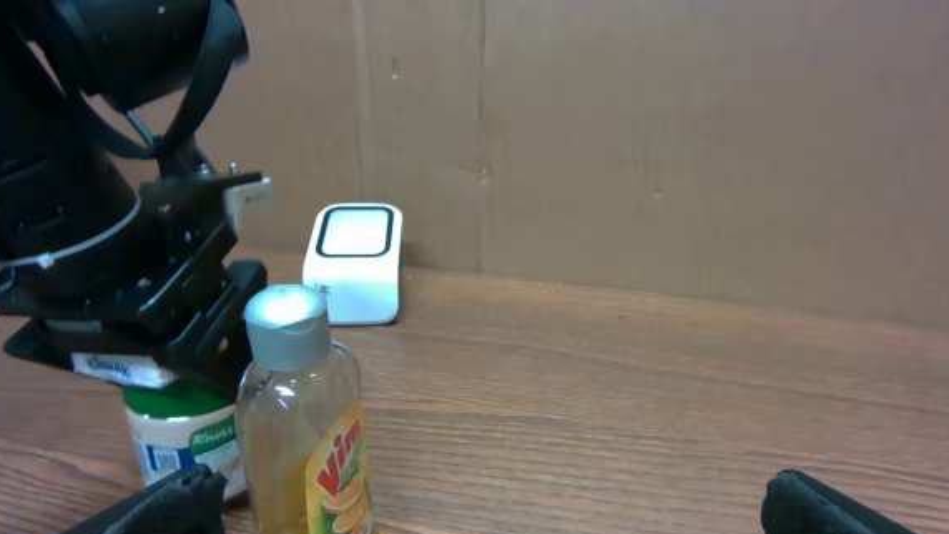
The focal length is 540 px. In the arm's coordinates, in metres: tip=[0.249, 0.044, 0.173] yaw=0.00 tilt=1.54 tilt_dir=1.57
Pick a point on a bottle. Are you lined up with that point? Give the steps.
Bottle: pixel (299, 416)
Spot straight below the gripper: below the image
Error right in the image ≈ -0.082 m
Error up in the image ≈ 0.101 m
Image right, in the arm's axes = (cos(yaw), sin(yaw)) = (cos(0.00), sin(0.00)) = (1.000, 0.000)
Image up, in the arm's axes = (-sin(yaw), cos(yaw)) = (0.000, 1.000)
Move = error right · image right + error up · image up = -0.082 · (1.000, 0.000) + 0.101 · (0.000, 1.000) = (-0.082, 0.101) m
Target = tip + move = (0.249, 0.044) + (-0.082, 0.101) = (0.167, 0.145) m
Length of the move = √((-0.082)² + 0.101²) = 0.130 m
Lined up (within 0.02 m)? 0.130 ≥ 0.02, so no
